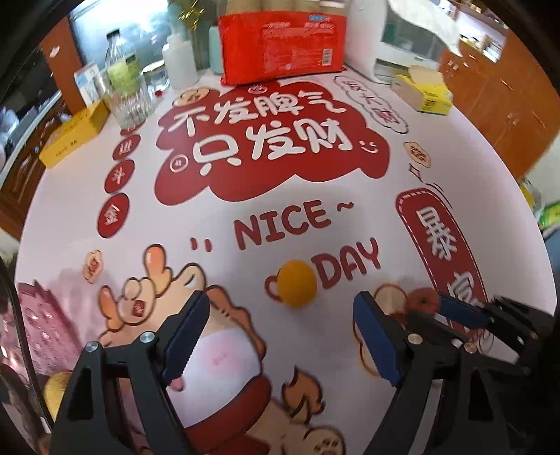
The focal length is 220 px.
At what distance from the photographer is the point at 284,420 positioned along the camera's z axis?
129mm

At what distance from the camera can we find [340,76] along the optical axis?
0.37 m

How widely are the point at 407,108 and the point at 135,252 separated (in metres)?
0.53

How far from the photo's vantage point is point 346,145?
0.853ft

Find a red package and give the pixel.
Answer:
[284,42]

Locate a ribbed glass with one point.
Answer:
(128, 100)

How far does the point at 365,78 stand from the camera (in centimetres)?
38.6

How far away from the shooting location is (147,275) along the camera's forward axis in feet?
0.58

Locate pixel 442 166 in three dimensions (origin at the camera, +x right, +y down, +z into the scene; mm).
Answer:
(266, -116, 262)

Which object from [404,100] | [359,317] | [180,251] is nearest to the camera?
[359,317]

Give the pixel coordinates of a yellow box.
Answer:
(72, 135)

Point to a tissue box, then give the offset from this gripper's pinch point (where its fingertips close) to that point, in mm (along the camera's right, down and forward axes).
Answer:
[425,89], offset (318, -354, 169)

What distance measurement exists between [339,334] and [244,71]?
0.42m

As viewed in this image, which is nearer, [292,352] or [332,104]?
[292,352]

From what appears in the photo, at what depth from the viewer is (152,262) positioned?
0.604 feet

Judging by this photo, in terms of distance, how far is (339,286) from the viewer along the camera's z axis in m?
0.18

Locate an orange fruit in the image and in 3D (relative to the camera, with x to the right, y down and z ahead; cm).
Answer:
(298,284), at (1.4, 3.4, 15.7)

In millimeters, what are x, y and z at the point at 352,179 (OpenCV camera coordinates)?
(86, -68, 235)

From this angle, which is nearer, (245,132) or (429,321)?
(429,321)

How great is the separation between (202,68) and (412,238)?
0.56 metres

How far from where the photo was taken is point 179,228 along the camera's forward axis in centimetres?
20.1

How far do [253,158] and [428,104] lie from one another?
15.89 inches

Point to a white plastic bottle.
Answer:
[180,63]
